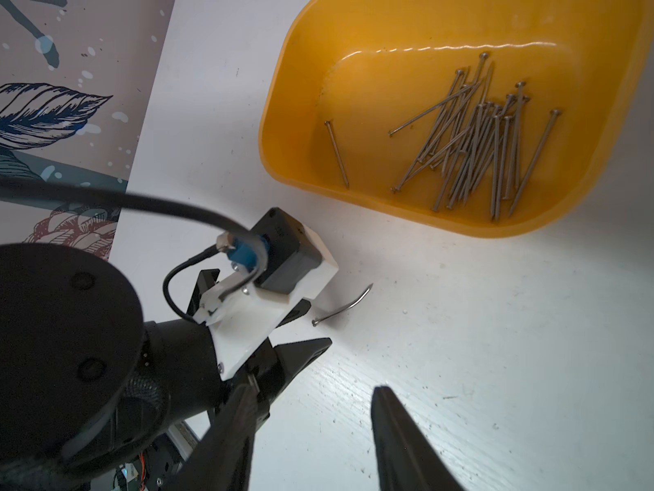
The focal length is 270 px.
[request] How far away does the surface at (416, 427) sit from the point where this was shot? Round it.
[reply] 3 inches
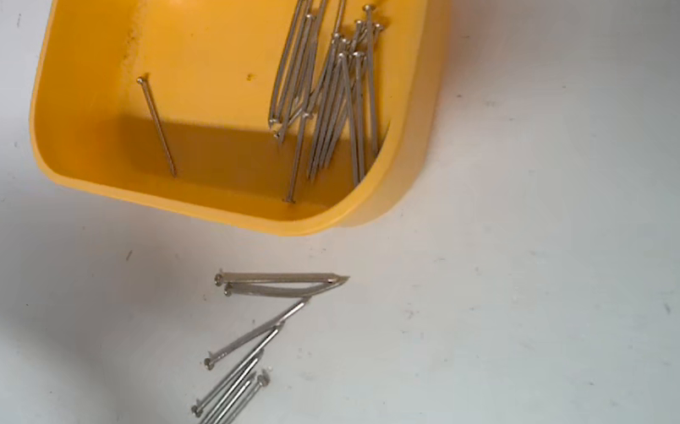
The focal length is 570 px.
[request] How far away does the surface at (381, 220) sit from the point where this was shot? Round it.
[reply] 12 inches
